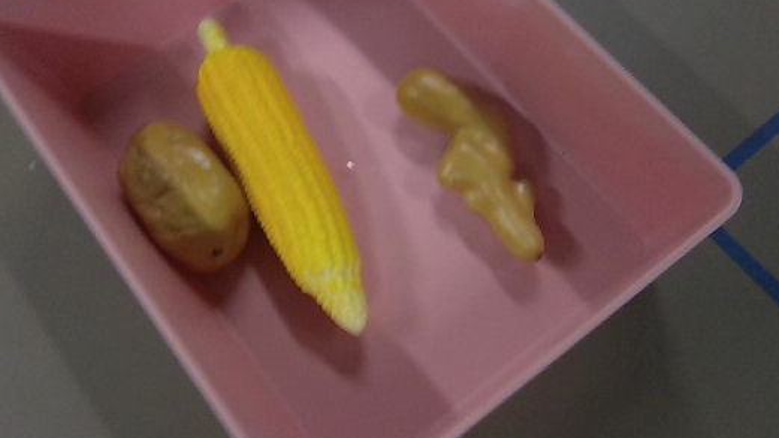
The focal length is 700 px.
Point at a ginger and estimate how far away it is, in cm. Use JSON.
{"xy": [474, 168], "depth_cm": 38.9}
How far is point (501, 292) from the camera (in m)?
0.39
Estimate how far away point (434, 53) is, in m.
0.45
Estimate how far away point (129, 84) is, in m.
0.45
